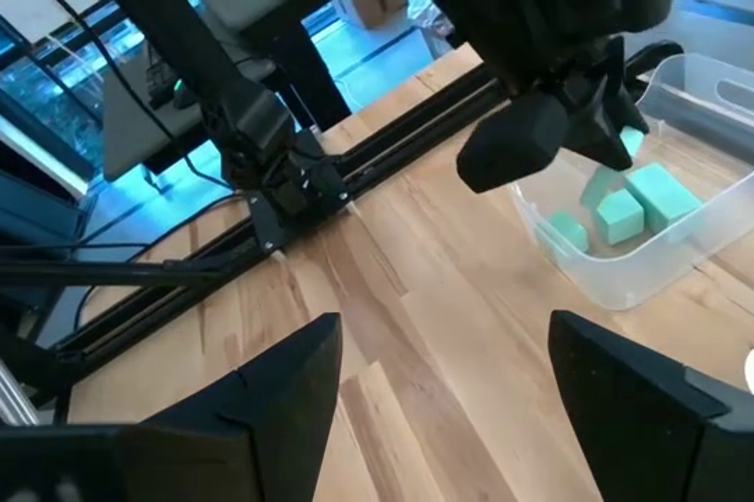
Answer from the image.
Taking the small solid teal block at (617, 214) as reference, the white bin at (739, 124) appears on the right side in the photo.
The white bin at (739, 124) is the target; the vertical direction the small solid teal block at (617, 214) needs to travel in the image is up.
